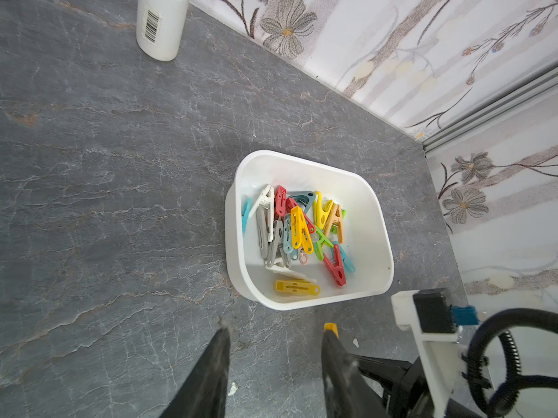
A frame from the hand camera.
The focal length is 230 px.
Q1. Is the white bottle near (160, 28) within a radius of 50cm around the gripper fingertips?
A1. Yes.

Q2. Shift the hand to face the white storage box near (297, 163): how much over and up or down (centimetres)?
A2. Right: 3.0cm, up: 0.0cm.

